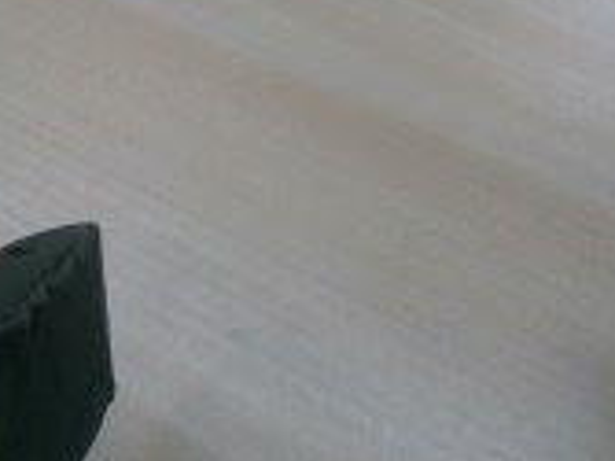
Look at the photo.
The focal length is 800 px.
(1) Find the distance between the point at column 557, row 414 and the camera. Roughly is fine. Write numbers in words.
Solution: Eleven centimetres.
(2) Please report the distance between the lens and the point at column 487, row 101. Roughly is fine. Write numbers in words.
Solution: Fourteen centimetres.
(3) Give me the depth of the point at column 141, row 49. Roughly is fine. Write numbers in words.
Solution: Fifteen centimetres.
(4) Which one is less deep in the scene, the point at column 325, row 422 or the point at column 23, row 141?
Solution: The point at column 325, row 422.
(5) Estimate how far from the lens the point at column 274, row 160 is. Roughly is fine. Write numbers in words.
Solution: Fourteen centimetres.
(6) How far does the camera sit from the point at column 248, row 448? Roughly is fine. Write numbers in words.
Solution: Eleven centimetres.
